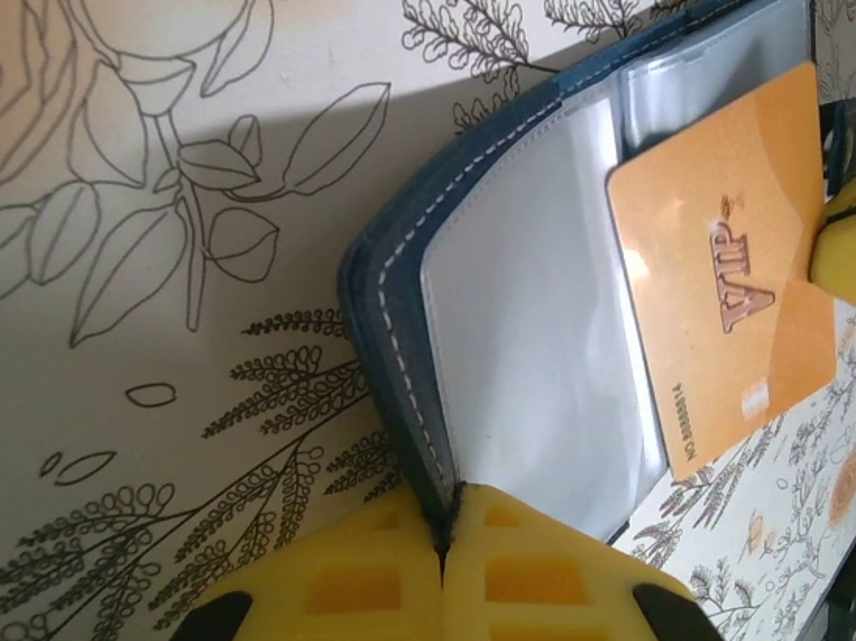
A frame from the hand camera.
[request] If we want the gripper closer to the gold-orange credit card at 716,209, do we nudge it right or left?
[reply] right
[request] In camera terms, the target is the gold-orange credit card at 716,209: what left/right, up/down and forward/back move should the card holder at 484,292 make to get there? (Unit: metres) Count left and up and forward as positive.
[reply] (-0.050, 0.017, 0.029)
